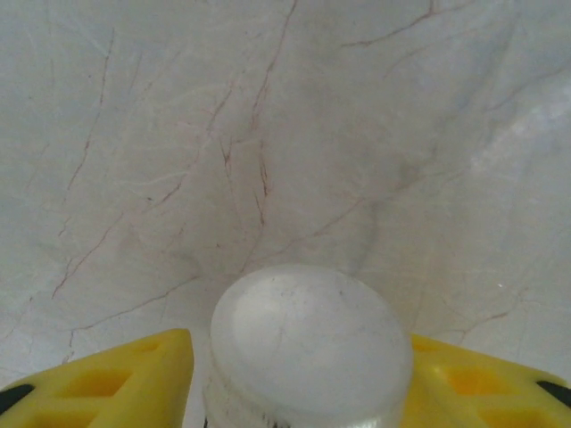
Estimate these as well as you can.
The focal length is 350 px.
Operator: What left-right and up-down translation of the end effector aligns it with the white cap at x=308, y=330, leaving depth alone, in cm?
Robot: Right 0.5 cm, up 1.8 cm
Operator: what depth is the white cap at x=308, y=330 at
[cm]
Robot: 7.4 cm
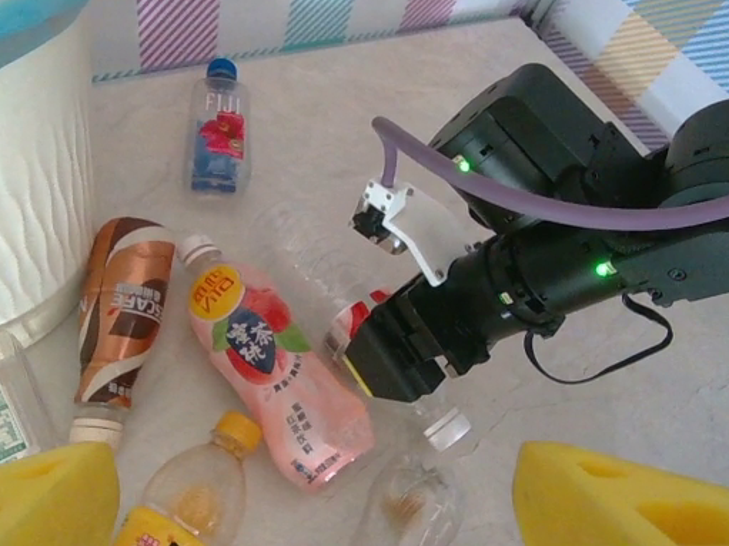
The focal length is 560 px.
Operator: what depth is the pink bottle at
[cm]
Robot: 37.9 cm
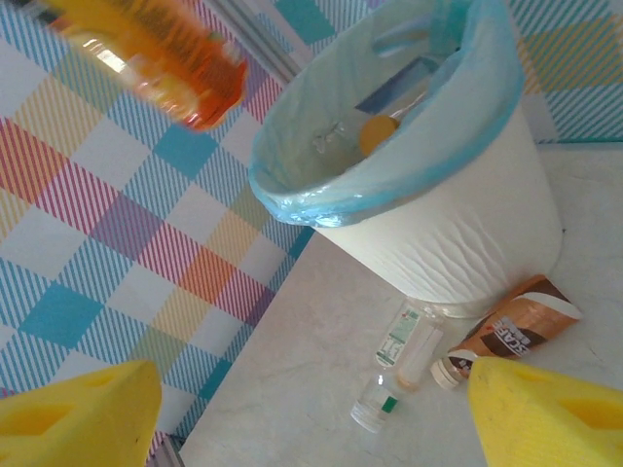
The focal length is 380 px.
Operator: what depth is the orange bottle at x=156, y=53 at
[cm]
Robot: 20.4 cm
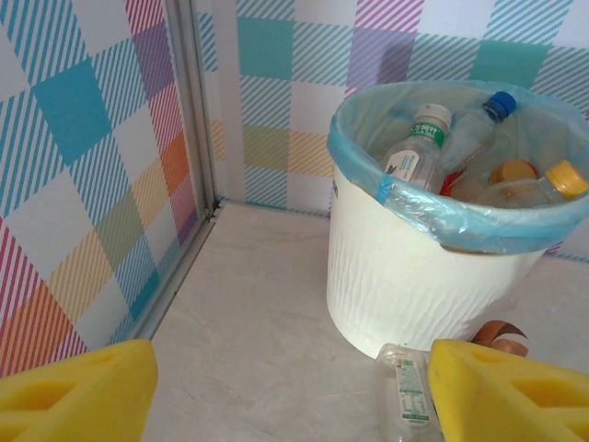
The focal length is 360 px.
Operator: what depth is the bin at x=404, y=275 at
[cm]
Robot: 36.0 cm
